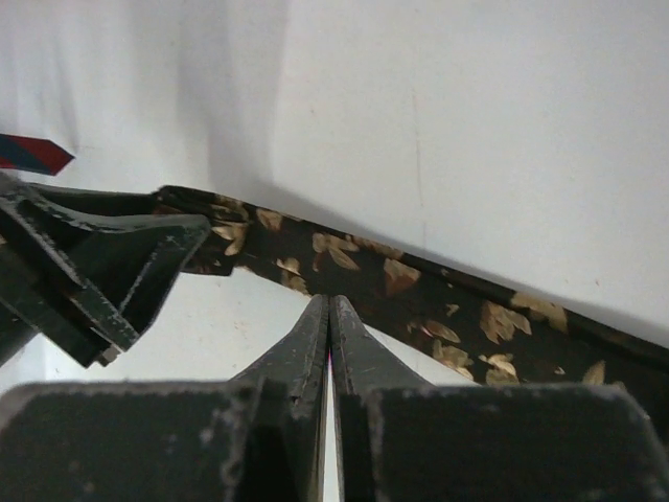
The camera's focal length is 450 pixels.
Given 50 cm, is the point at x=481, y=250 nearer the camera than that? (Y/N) Y
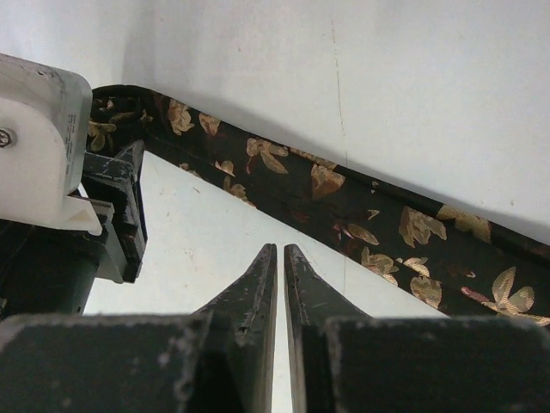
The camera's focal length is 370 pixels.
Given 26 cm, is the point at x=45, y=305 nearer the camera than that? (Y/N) Y
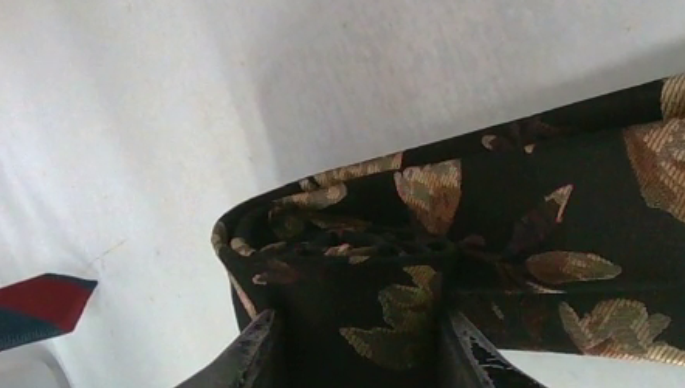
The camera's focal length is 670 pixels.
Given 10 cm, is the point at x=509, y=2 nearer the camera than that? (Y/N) N
